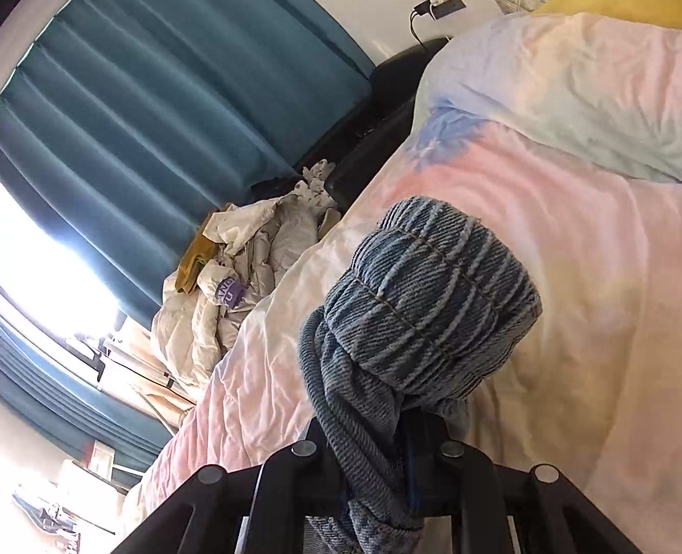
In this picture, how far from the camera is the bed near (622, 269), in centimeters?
18.6 centimeters
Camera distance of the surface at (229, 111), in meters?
1.185 meters
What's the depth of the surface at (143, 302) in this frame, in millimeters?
1350 millimeters
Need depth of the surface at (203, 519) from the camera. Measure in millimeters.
46 millimeters
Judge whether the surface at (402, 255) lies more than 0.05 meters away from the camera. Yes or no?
yes
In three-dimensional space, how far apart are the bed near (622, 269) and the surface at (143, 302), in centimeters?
170.2 centimeters
